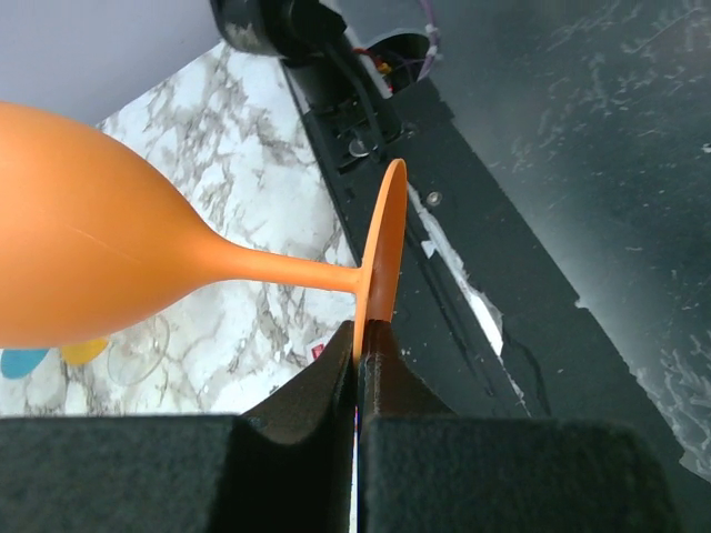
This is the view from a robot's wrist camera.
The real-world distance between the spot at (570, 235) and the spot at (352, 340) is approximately 24.1 centimetres.
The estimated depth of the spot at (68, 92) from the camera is 69.9 centimetres.
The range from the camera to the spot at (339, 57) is 42.0 centimetres.
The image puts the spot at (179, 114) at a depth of 62.1 centimetres.
